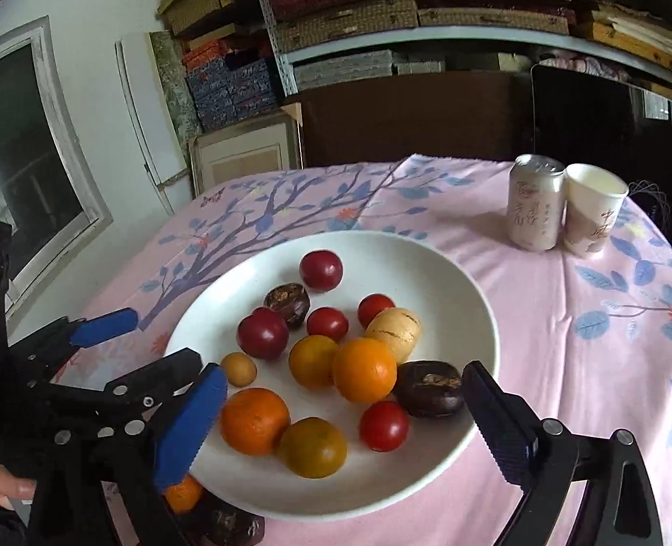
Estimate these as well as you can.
Q: At what distance from the camera does the white plate seen at (481, 320) appear? (in meters)
A: 0.185 m, roughly.
Q: Tell me the distance from the viewpoint to point (240, 410). (in meters)
A: It's 0.153 m away.
Q: Depth reading at point (225, 92)? (in meters)
A: Close to 1.193 m.
Q: More than 2 m between the camera and point (394, 79)? Write 1 for yes and 0 for no.
A: 0
Q: If I'm looking through this camera, how far away is point (294, 103)? (in meters)
A: Somewhere near 1.028 m.
